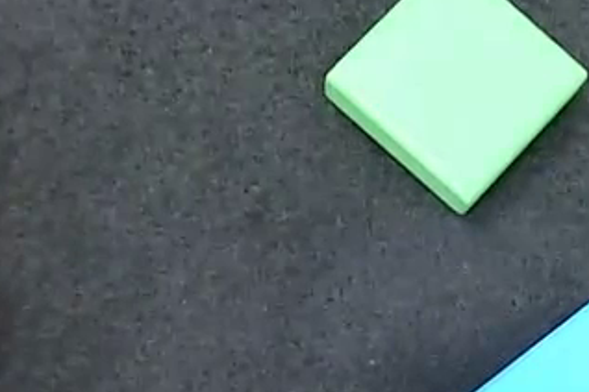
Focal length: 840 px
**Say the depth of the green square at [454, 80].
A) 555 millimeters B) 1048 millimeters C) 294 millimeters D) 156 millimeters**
D

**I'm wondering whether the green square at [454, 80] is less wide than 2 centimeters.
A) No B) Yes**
A

